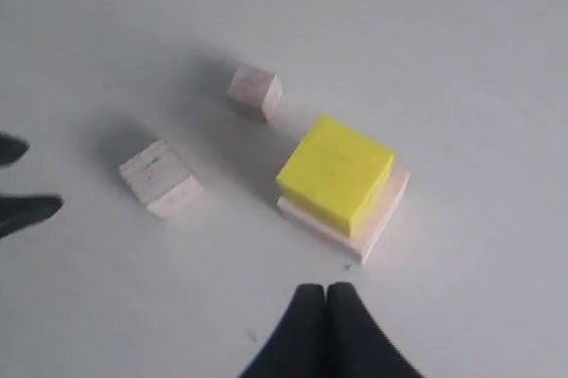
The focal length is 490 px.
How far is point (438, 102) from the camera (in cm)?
49.5
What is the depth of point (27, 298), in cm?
48.1
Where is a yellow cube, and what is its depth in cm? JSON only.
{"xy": [335, 174], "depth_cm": 33.4}
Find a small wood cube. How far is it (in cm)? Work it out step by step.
Position in the image: (162, 181)
Opposite edges: (140, 152), (181, 207)
Size in pixels = sqrt((181 - 140)^2 + (207 - 152)^2) = 69 px
Physical size: about 6.5 cm
Distance from the camera = focal length * physical size / size in pixels = 490 * 6.5 / 69 = 46.2 cm
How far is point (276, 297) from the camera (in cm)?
45.6
